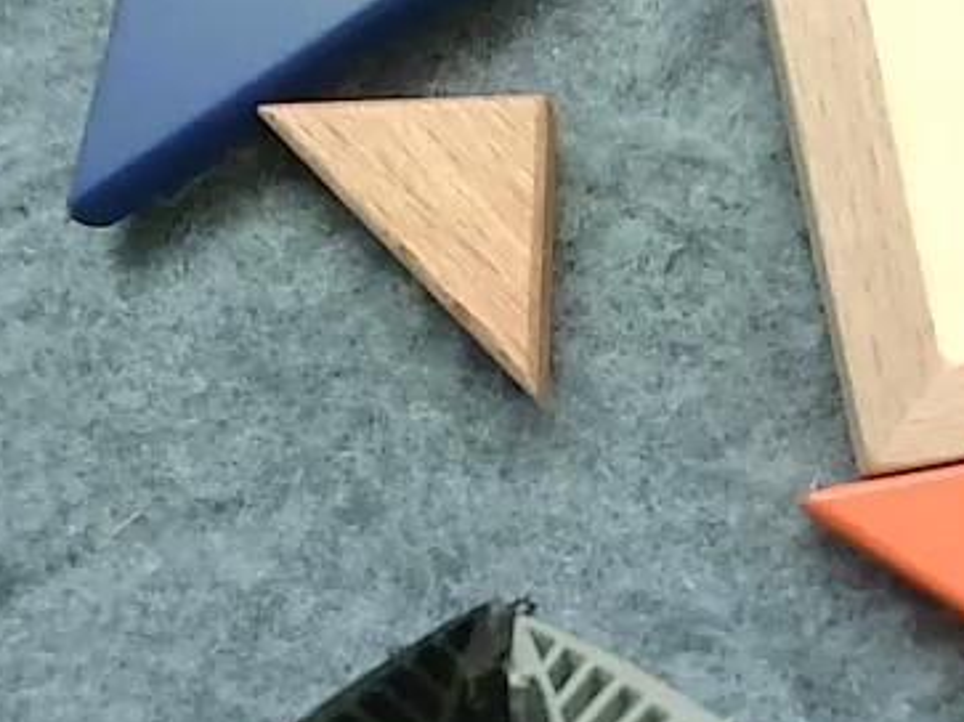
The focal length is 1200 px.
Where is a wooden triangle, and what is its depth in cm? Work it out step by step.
Location: (444, 176)
Edges: (398, 255), (549, 109)
Span in pixels = √((549 - 398)² + (255 - 109)²) = 210 px
True span ≈ 2.3 cm
Distance from the camera = focal length · true span / span in pixels = 1200 · 2.3 / 210 = 13.1 cm
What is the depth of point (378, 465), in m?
0.141
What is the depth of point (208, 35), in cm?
13.8
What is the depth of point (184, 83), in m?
0.138
